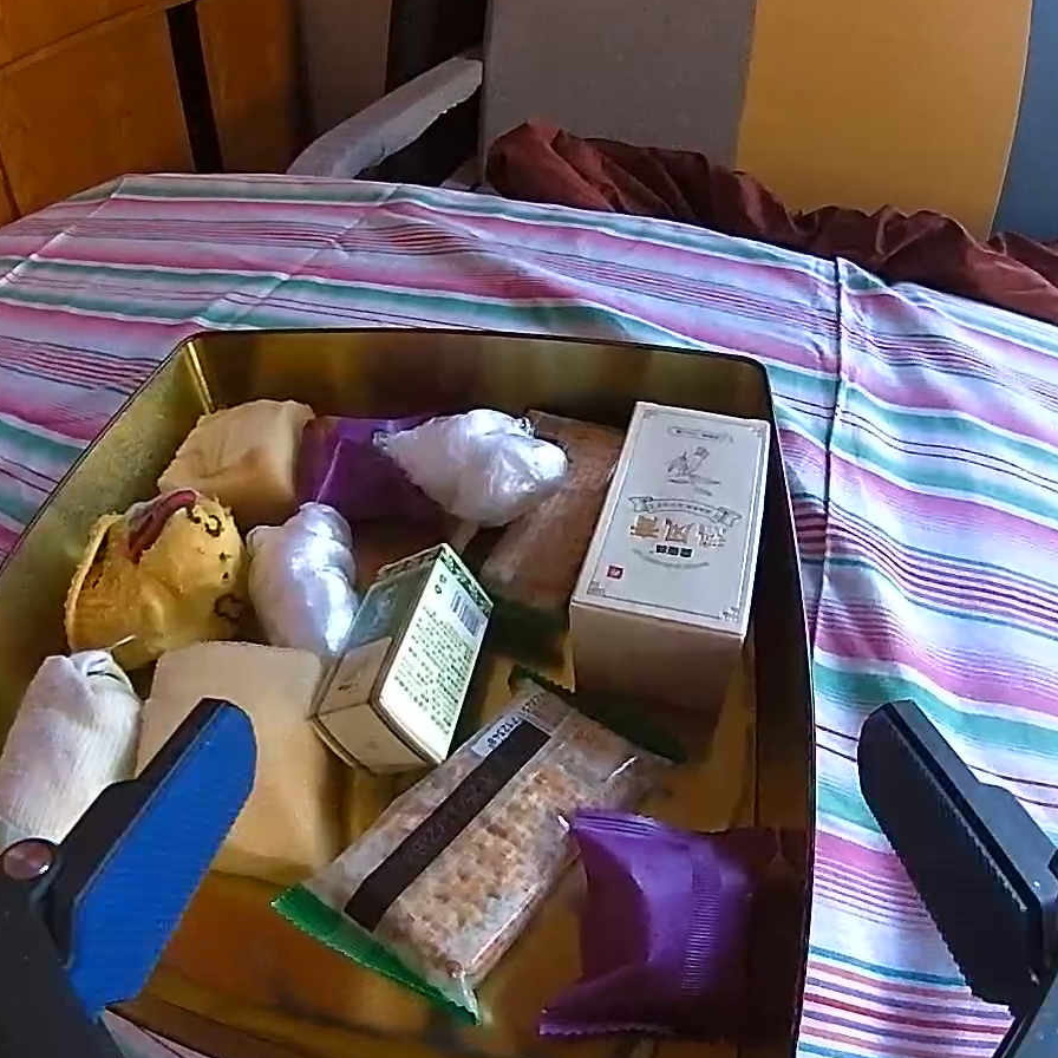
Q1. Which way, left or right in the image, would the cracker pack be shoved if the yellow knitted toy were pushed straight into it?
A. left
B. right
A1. B

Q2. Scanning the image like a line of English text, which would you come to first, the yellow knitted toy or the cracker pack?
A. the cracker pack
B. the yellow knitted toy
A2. B

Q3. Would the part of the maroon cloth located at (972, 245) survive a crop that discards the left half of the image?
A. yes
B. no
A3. A

